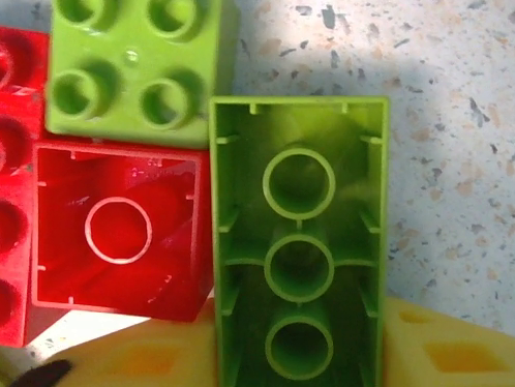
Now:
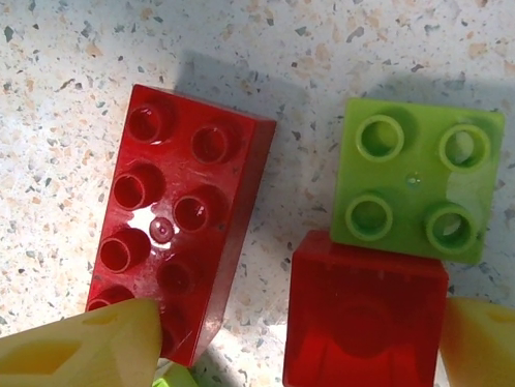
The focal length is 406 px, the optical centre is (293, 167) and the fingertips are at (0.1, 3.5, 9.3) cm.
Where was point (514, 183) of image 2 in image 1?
[288, 72]
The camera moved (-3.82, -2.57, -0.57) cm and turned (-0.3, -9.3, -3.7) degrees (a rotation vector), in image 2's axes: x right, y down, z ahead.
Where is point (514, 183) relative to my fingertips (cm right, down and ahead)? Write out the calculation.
Match in image 1: (288, 72)
Lens distortion: small
With the camera's turn undone = (288, 72) rotated by (0.3, 9.3, 3.7) degrees = (361, 71)
Shift in x = 361 - 514 = -153 px
Pixels from centre = 361 - 293 = 68 px
Depth = (focal length * move right - pixels from centre * move ahead) / shift = (406 * (-3.82) - 68 * (-0.57)) / (-153) = (-1550.92 - (-38.76)) / (-153) = -1512.16 / (-153) = 9.9 cm
Right of the camera = (x - centre x) * depth / focal length = (514 - 293) * 9.9 / 406 = 5.4 cm
Down from the camera = (y - centre y) * depth / focal length = (183 - 167) * 9.9 / 406 = 0.4 cm
From the fingertips = (right, down, depth) - fingertips = (5.4, 0.4, 9.9) - (0.1, 3.5, 9.3) = (5.3, -3.1, 0.6) cm
Between the fingers? no
